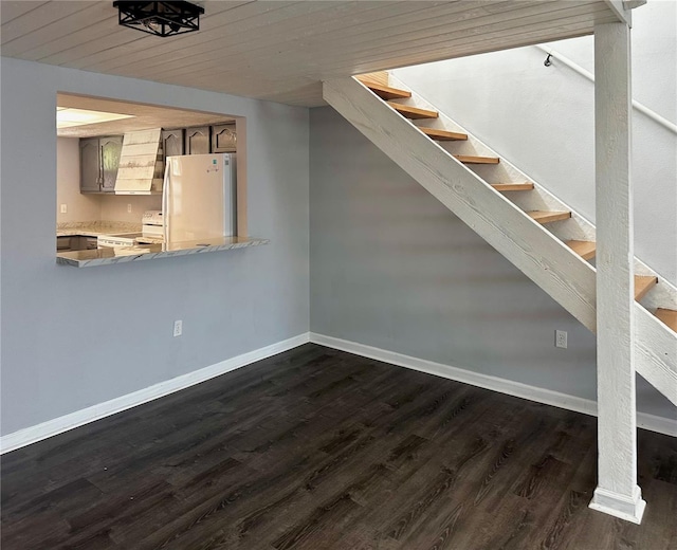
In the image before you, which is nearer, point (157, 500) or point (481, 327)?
point (157, 500)

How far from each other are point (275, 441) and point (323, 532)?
0.88 meters

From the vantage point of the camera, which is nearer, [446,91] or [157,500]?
[157,500]

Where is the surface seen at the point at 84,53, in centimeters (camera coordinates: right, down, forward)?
(-136, -119, 269)

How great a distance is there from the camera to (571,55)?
3.30 metres

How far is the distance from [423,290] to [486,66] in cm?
175

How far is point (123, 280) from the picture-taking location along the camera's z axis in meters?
3.41

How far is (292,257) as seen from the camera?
473 centimetres

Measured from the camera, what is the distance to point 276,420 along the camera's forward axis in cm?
329

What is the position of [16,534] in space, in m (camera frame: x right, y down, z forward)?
(-1.40, 1.13, 2.18)

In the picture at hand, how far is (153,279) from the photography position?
3.60m

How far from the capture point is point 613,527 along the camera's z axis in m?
2.24

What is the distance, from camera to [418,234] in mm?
4117

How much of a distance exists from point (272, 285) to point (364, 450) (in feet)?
6.60

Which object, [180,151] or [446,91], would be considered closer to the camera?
[446,91]

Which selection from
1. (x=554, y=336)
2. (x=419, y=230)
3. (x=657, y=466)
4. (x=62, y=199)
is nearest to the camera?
(x=657, y=466)

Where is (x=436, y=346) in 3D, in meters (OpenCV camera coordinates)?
(0.80, 0.58, 4.12)

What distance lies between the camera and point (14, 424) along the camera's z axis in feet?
9.54

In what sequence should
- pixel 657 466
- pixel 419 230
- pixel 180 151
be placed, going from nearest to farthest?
pixel 657 466 < pixel 419 230 < pixel 180 151

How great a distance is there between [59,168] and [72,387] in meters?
4.09

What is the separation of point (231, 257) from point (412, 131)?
1914 mm

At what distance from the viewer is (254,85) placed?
357cm

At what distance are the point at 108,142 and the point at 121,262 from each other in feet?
10.9
